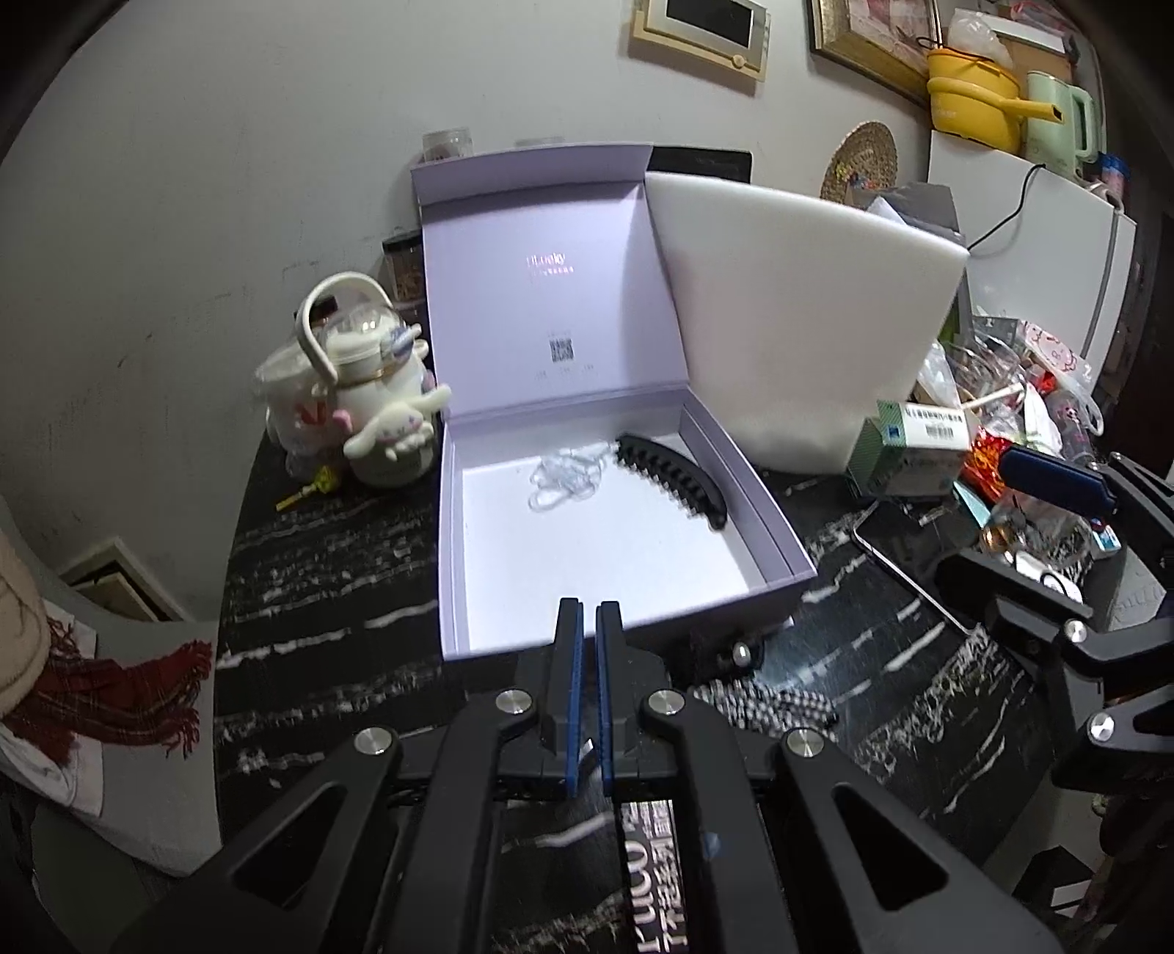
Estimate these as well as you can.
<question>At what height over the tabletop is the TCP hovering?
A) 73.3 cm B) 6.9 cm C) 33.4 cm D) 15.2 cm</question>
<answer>D</answer>
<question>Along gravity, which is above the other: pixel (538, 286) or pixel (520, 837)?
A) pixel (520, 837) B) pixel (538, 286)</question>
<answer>B</answer>
